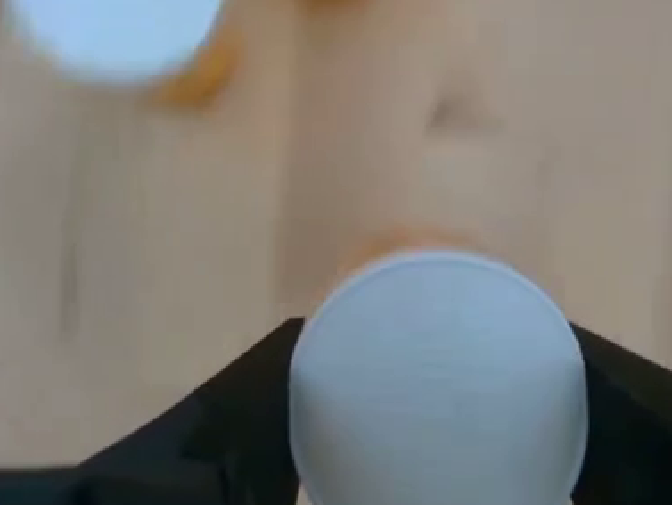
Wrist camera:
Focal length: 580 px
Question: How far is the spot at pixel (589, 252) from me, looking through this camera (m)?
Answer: I'd say 0.205 m.

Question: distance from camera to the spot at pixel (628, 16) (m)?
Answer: Roughly 0.198 m from the viewpoint.

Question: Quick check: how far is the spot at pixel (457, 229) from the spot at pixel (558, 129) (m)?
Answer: Close to 0.051 m.

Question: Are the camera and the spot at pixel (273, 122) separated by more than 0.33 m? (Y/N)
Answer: N

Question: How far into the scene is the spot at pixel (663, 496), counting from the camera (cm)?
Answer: 6.6 cm from the camera.

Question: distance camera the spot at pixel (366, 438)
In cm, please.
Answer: Somewhere near 8.5 cm.

